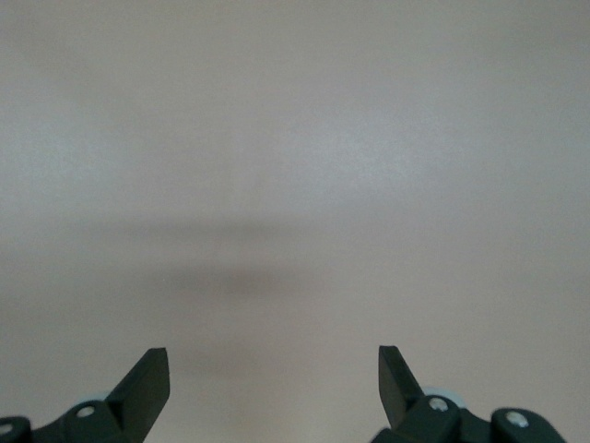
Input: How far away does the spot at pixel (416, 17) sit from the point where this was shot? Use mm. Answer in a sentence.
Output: The camera sees the spot at pixel (416, 17) at a depth of 539 mm.
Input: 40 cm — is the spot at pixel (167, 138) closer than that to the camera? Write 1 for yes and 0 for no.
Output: 0
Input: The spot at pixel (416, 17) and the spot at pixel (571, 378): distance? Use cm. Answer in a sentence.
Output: The Euclidean distance from the spot at pixel (416, 17) to the spot at pixel (571, 378) measures 65 cm.
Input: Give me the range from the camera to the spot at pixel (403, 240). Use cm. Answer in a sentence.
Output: The spot at pixel (403, 240) appears at a camera distance of 58 cm.
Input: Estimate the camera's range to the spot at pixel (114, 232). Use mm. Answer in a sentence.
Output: The spot at pixel (114, 232) lies at roughly 593 mm from the camera.
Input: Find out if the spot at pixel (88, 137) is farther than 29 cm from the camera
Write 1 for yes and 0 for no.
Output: 1
